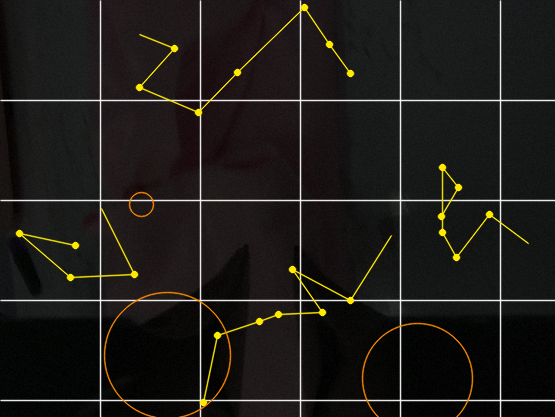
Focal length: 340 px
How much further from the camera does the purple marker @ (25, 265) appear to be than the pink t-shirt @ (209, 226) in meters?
0.320
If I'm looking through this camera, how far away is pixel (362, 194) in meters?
0.147
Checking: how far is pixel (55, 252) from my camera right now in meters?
0.431
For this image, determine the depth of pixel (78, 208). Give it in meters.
0.362
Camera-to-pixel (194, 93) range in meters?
0.170
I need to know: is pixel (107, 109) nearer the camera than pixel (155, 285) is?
no
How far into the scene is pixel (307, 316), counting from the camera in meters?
0.095
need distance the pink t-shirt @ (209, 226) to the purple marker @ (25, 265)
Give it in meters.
0.473
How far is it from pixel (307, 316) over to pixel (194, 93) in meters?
0.126
